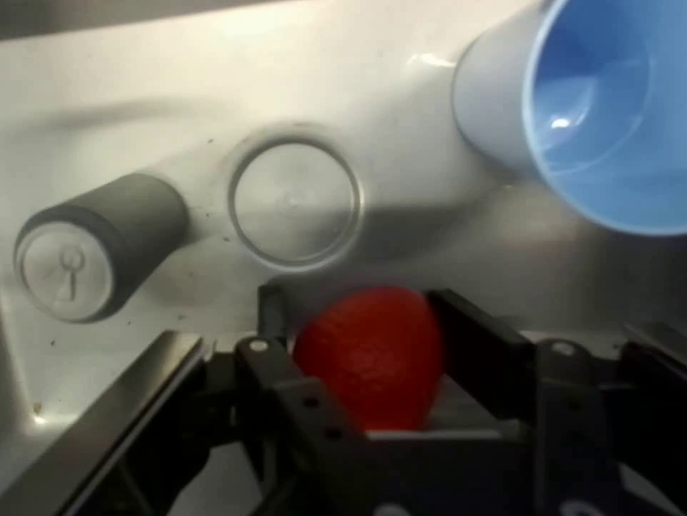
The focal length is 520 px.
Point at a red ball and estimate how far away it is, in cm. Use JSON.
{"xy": [381, 358], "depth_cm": 13.9}
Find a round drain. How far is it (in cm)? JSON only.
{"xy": [295, 204], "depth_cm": 16.7}
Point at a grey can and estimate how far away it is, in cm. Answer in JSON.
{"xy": [103, 243], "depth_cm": 11.7}
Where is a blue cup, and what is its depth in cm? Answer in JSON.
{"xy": [610, 115], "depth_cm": 13.5}
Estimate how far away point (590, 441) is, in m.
0.09
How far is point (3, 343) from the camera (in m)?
0.19
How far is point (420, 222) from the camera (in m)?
0.16
